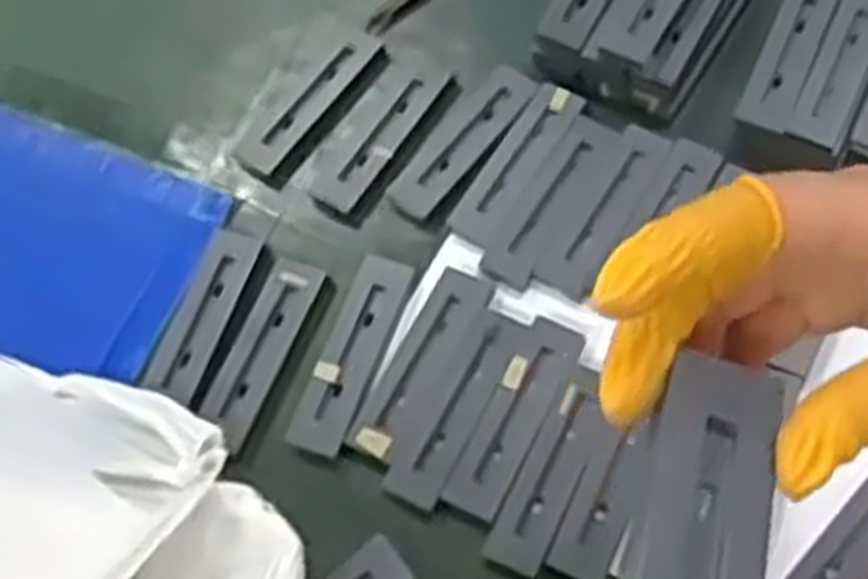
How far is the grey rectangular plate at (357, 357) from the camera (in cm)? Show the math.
Opposite edges: (393, 261), (307, 453)
True size ~ 11.4 cm
Apparent size = sqrt((393 - 307)**2 + (453 - 261)**2) = 210 px
Focal length ~ 1210 px
Distance from the camera = focal length * true size / apparent size = 1210 * 11.4 / 210 = 65.7 cm
